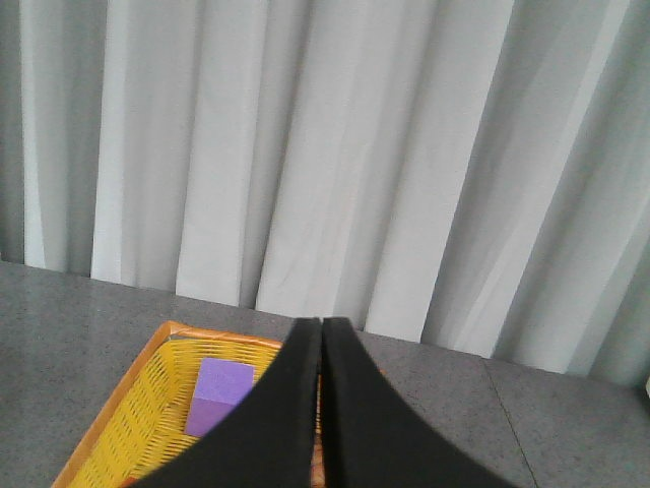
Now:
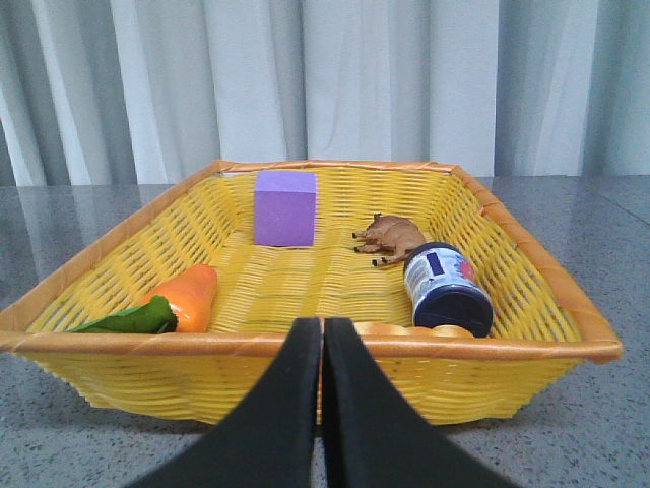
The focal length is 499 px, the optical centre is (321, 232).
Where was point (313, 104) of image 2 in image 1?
[273, 249]
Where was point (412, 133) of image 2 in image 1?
[358, 288]
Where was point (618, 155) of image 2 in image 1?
[527, 346]
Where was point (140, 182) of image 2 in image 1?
[93, 276]
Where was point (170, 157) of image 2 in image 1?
[128, 260]
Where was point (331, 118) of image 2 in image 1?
[287, 265]
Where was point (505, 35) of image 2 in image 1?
[454, 232]
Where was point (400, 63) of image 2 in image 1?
[359, 232]
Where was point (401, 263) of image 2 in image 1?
out of view
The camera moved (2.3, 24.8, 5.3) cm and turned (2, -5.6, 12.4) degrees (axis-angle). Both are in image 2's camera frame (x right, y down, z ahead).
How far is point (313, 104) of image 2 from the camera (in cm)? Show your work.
In image 1: (273, 249)
Lens distortion: small
Corrected for the turn = (273, 249) rotated by (-2, 5.6, -12.4) degrees = (328, 271)
Shift in y = 271 - 104 = 167 px
Pixels from centre = 271 - 232 = 39 px
Depth = (focal length * move down - pixels from centre * move ahead) / shift = (499 * 24.8 - 39 * 5.3) / 167 = (12375.2 - 206.7) / 167 = 12168.5 / 167 = 72.9 cm
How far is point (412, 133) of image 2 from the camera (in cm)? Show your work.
In image 1: (358, 288)
Lens distortion: small
Corrected for the turn = (358, 288) rotated by (-2, 5.6, -12.4) degrees = (421, 292)
Shift in y = 292 - 133 = 159 px
Pixels from centre = 292 - 232 = 60 px
Depth = (focal length * move down - pixels from centre * move ahead) / shift = (499 * 24.8 - 60 * 5.3) / 159 = (12375.2 - 318) / 159 = 12057.2 / 159 = 75.8 cm
